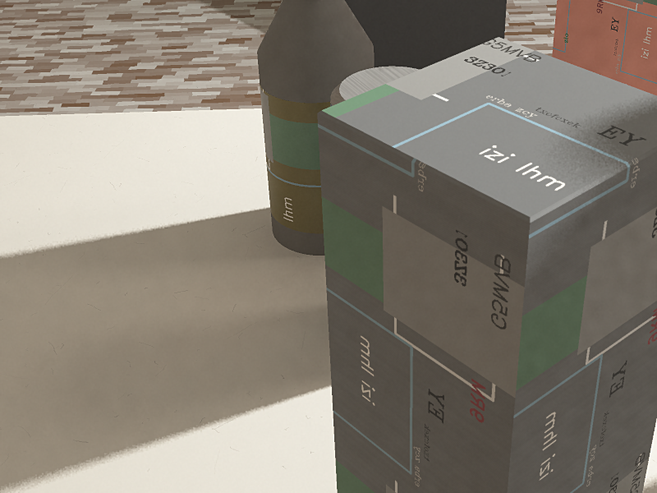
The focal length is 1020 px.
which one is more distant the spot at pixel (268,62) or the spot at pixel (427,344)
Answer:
the spot at pixel (268,62)
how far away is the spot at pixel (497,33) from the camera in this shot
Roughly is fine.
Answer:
2.35 meters
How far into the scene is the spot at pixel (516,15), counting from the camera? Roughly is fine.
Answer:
2.67 meters
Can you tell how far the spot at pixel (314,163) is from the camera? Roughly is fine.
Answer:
0.54 meters
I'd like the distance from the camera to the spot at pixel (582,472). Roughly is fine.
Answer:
0.30 meters
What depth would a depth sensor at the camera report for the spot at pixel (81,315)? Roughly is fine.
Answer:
0.54 meters
